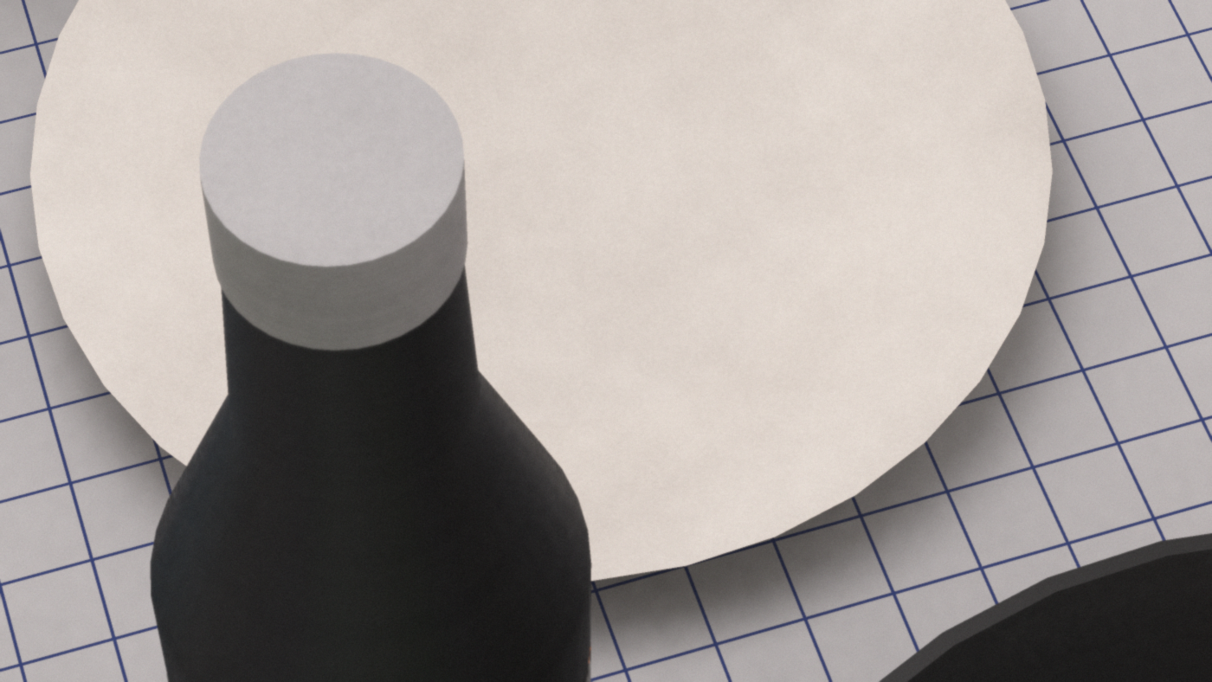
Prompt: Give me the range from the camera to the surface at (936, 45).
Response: I'd estimate 67.4 cm.

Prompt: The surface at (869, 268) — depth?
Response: Estimated at 65.1 cm.

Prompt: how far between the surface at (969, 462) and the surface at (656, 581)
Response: Roughly 6.4 cm.

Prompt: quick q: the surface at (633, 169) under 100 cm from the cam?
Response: Yes.

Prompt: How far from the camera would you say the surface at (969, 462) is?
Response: Close to 63.8 cm.

